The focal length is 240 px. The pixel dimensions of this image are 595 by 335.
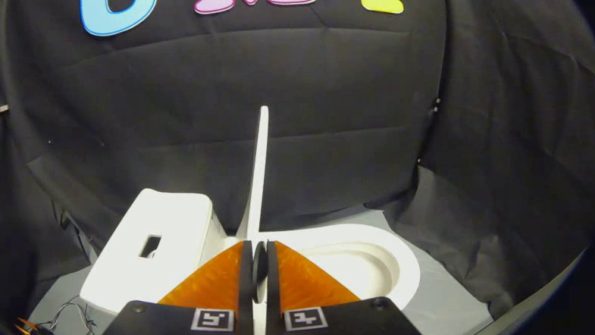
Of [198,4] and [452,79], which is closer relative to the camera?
[198,4]

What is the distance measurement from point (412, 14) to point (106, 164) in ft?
4.73

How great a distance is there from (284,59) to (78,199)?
1.33 meters

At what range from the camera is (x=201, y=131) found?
81.4 centimetres

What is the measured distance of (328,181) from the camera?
1.08 meters

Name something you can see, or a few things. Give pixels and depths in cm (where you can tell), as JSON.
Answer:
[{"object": "white toilet lid", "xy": [261, 164]}, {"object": "white tank", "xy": [163, 232], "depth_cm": 46.3}, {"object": "pale grey floor", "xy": [451, 308]}]

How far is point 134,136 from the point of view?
76.9 centimetres

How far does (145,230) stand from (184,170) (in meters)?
0.50

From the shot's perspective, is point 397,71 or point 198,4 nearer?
point 198,4

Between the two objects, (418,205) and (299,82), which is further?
(418,205)

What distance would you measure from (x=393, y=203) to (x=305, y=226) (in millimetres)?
572

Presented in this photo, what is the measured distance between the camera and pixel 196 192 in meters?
1.00

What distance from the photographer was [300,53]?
0.70 m

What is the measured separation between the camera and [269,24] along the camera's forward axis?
61.4 centimetres

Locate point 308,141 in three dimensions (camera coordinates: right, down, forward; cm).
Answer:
(4.4, -11.2, 92.0)

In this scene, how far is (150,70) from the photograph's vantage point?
62.3cm

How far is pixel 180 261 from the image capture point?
1.300 ft

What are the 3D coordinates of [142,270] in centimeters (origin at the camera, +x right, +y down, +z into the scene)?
(-27.8, 24.3, 35.7)
